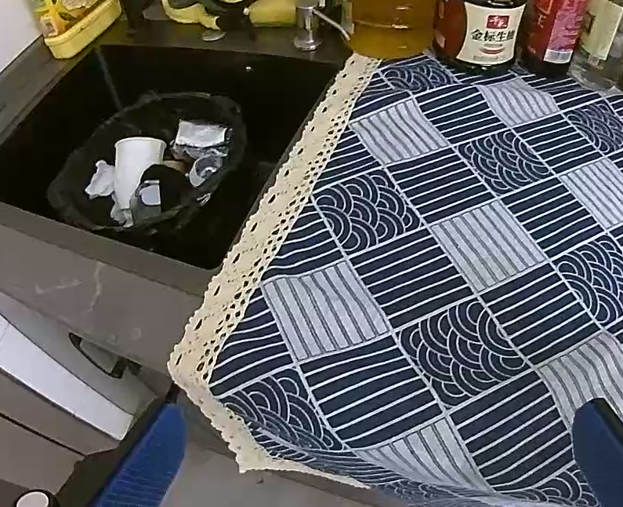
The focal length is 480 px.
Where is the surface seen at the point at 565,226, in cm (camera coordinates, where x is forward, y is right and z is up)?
(37.9, 21.9, 2.5)

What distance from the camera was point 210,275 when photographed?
0.385 meters

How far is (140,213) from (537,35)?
19.52 inches

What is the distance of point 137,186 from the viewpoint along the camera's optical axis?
22.70 inches

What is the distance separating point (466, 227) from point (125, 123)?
1.592 feet

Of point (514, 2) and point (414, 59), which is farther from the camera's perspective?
point (414, 59)

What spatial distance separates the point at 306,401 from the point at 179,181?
0.331m

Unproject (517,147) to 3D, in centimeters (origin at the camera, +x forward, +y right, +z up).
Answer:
(43.8, 20.0, 10.7)

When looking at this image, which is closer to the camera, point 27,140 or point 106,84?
point 27,140

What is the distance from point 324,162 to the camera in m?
0.442

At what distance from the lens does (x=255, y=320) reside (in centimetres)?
35.5

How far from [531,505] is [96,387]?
0.971 m

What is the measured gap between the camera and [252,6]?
0.591 meters

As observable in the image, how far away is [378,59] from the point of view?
21.00 inches

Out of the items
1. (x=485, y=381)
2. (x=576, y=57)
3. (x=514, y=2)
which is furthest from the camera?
(x=576, y=57)

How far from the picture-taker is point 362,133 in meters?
0.461

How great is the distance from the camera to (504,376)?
0.307 m
